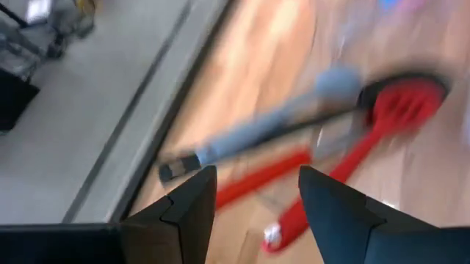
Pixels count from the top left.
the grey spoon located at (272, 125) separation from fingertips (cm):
15
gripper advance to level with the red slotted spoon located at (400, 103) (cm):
18
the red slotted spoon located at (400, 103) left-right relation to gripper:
right
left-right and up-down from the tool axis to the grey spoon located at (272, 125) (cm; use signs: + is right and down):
(3, 2)
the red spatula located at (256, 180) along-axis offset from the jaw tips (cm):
9
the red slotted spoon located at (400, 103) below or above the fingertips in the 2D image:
above
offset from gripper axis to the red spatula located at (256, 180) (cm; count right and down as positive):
(1, 5)
